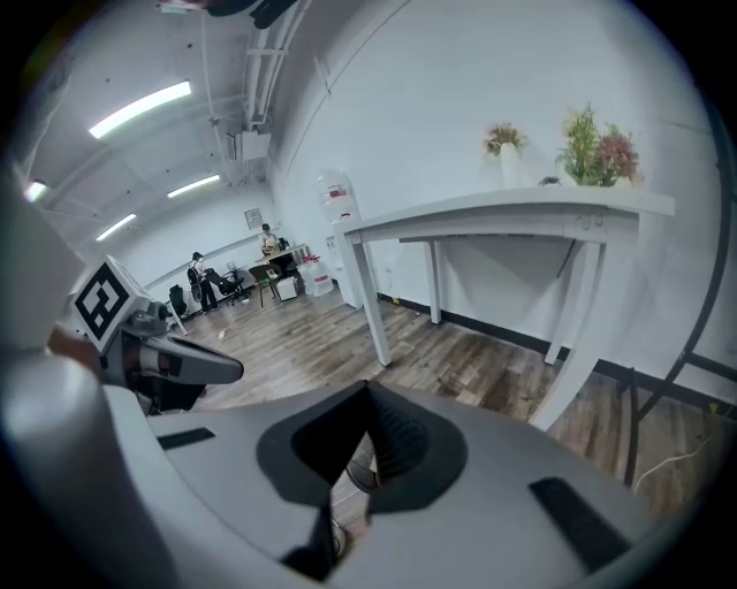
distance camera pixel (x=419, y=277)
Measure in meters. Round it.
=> Pixel (x=419, y=277) sits about 1.2 metres away.
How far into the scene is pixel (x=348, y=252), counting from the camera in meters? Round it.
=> The camera is 1.5 metres from pixel (x=348, y=252).
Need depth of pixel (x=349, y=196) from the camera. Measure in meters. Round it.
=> That's 1.5 metres.
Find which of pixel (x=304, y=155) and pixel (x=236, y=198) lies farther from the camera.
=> Pixel (x=236, y=198) is more distant.
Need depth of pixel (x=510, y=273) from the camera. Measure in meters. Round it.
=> The camera is 0.7 metres from pixel (x=510, y=273).
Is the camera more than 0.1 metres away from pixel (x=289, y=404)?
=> No.
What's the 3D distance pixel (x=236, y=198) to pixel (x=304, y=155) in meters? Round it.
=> The distance is about 3.4 metres.
